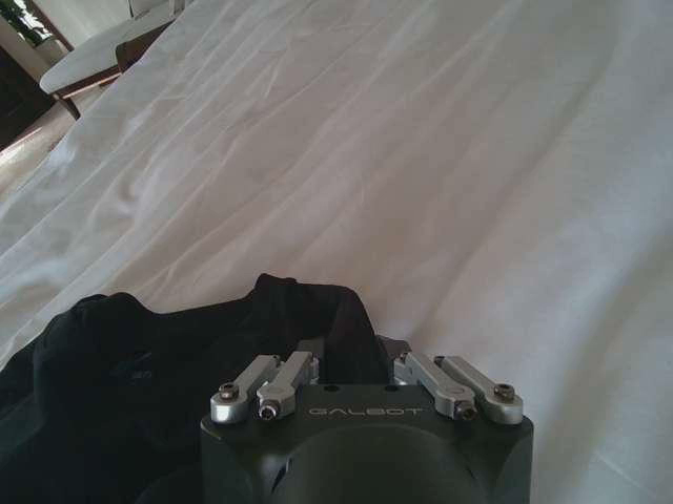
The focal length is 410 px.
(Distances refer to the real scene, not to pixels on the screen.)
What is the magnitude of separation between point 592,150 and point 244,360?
0.27 metres

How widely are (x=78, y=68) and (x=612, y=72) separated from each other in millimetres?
3596

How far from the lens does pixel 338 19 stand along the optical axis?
1.960 ft

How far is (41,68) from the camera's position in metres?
4.22

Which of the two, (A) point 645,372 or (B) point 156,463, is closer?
(A) point 645,372

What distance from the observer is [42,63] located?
425.3 cm

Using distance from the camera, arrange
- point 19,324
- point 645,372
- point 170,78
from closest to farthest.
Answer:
point 645,372
point 19,324
point 170,78

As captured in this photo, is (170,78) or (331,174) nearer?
(331,174)

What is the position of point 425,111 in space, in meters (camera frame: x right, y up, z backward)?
(0.083, 0.127, -0.363)

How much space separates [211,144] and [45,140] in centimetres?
379.7

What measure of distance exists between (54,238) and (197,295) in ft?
0.98

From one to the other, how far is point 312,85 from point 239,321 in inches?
12.69

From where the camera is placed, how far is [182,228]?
404 mm

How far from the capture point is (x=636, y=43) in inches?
12.11

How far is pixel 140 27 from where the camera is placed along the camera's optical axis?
279.3cm

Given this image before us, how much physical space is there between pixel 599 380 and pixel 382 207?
6.96 inches

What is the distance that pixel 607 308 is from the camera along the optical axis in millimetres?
203

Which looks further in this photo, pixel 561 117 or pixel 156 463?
pixel 561 117

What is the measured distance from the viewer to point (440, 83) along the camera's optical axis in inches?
15.00

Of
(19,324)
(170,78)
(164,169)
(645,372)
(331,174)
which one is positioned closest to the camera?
(645,372)

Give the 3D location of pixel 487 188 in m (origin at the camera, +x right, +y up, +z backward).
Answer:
(0.108, 0.046, -0.284)

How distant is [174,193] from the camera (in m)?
0.46

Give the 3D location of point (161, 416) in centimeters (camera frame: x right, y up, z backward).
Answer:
(-10.3, -9.7, -24.7)
